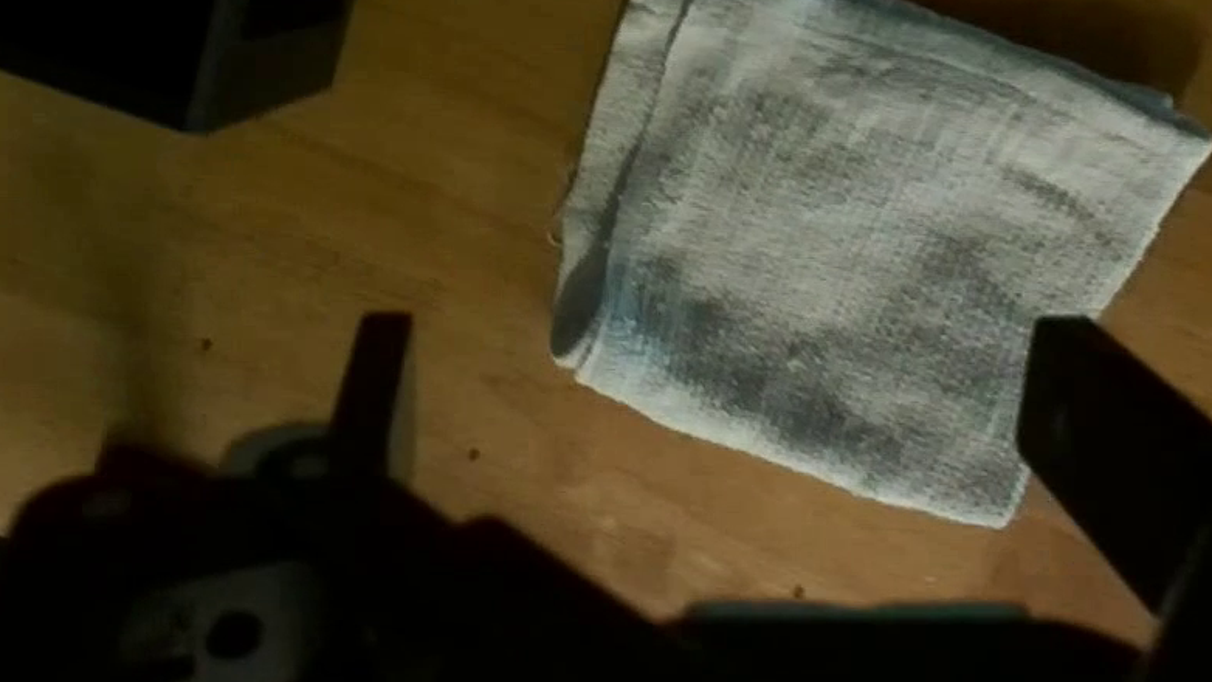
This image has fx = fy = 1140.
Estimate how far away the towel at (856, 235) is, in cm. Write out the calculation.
True span ≈ 19.0 cm
Endpoints: (772, 461), (940, 15)
Span in the image = √((940 − 772)² + (461 − 15)²) = 477 px
Distance = focal length × true span / span in the image = 1140 × 19.0 / 477 = 45.4 cm
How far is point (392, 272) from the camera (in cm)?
52.2
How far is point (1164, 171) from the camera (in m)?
0.407
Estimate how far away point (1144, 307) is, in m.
0.457
